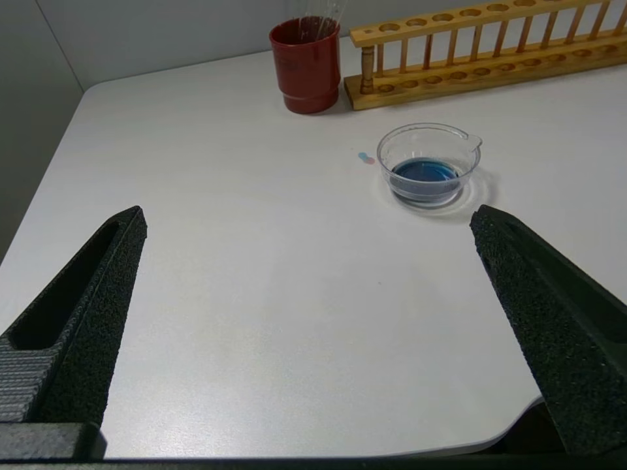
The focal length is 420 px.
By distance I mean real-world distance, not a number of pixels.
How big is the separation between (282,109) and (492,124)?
240 mm

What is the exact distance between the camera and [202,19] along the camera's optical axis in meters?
0.617

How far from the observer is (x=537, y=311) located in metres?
0.097

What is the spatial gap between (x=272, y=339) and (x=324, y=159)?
0.703 ft

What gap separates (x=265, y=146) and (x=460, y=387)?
1.051 feet

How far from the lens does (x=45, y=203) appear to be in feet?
1.501

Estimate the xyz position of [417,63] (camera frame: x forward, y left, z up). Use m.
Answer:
(0.554, -0.133, 0.222)

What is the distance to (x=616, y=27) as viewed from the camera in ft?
1.741

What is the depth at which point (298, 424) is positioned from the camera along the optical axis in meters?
0.270

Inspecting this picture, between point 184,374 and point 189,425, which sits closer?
point 189,425

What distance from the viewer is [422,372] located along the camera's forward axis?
0.943 feet

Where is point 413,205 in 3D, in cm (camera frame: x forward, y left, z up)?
(39.3, -9.0, 2.7)

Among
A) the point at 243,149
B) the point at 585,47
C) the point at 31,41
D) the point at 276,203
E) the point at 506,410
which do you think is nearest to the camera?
the point at 506,410

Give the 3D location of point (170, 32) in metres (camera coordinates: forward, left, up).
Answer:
(0.625, 0.220, 0.311)

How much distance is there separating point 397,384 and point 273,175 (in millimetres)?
249

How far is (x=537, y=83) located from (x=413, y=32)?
0.166 meters

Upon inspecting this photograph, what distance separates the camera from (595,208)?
369mm

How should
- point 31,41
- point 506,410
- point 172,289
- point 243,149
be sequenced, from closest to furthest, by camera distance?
point 506,410, point 172,289, point 243,149, point 31,41

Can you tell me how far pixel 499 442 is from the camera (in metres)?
0.258

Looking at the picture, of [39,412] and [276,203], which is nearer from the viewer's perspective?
[39,412]

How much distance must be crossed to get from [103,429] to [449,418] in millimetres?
228

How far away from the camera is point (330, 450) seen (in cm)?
25.9

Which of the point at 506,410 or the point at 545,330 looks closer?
the point at 545,330
